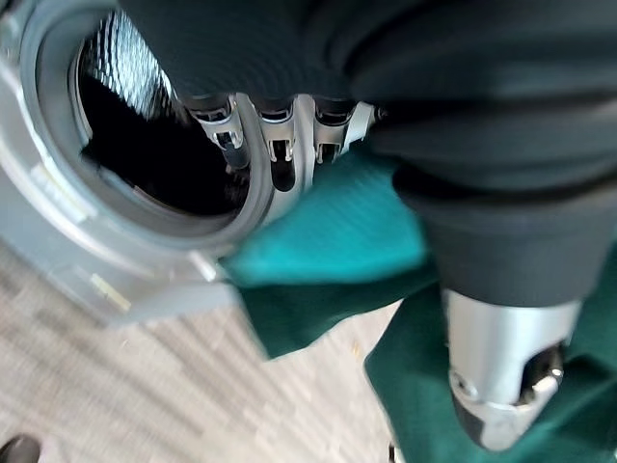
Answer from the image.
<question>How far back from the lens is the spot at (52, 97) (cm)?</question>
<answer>36.5 centimetres, roughly.</answer>
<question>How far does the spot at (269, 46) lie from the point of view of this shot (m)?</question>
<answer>It's 0.065 metres away.</answer>
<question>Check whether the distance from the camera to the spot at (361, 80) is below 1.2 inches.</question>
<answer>Nope</answer>
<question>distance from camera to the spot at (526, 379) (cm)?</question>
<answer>It's roughly 9.6 centimetres from the lens.</answer>
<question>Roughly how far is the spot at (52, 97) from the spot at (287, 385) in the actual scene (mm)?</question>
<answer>The distance is about 1078 millimetres.</answer>
